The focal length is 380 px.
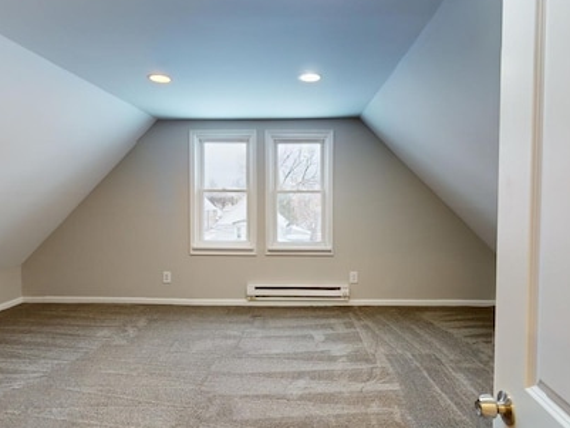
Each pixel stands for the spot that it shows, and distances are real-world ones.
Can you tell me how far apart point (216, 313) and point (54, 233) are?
2143 millimetres

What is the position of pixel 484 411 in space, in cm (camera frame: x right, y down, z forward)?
(40, 40, 75)

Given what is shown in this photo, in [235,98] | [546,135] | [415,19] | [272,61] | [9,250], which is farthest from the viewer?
[9,250]

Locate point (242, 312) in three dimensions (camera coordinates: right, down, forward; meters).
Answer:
(-0.46, 1.07, 4.14)

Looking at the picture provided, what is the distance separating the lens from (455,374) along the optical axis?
2646 mm

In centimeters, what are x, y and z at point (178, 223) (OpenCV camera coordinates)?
(-123, 11, 440)

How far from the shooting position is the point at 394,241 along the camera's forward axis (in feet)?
14.1

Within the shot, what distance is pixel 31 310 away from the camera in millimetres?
4210

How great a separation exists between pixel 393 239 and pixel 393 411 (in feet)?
7.71

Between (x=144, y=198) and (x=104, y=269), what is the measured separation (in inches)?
37.5

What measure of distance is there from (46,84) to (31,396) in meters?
2.00

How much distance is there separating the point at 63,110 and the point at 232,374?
2.30 m

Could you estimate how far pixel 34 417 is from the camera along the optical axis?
220 centimetres

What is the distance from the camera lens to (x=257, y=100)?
340 cm

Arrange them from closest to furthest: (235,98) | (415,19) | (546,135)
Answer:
(546,135)
(415,19)
(235,98)

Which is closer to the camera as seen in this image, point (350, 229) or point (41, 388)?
point (41, 388)

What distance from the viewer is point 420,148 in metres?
3.42

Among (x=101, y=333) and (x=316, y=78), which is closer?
(x=316, y=78)

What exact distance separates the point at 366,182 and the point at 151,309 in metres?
2.80

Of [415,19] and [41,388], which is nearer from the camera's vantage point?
[415,19]

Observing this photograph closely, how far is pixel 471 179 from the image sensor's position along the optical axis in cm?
301

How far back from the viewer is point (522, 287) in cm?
68

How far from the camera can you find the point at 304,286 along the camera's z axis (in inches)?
170
